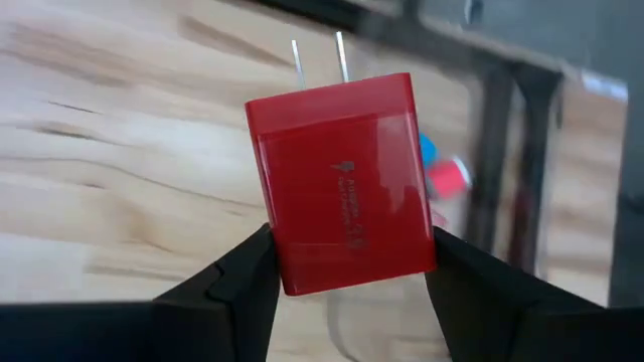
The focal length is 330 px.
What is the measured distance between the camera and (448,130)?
324 mm

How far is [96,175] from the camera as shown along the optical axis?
0.250 metres

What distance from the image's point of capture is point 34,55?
24.4 centimetres

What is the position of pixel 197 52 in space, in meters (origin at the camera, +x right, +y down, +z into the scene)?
(-0.105, -0.110, 0.271)

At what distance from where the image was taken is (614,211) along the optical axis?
36.7 centimetres

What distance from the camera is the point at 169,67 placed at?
0.266 m

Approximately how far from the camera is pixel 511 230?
33.8 centimetres

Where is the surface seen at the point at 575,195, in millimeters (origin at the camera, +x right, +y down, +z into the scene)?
(279, 13, 357)

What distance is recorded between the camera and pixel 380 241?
0.288ft

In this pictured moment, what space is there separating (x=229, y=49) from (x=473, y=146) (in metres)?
0.250

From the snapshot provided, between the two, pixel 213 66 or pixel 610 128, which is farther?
pixel 610 128

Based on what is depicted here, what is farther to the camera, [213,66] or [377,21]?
[377,21]

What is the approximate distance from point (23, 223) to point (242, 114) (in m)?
0.180

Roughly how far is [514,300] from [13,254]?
1.035 feet

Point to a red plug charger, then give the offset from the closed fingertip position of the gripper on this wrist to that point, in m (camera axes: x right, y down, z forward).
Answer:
(337, 176), offset (-0.007, -0.020, -0.023)

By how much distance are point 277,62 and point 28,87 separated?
0.189 meters

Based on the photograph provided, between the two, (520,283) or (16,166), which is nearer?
(520,283)

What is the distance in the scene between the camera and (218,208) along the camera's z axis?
0.270 meters
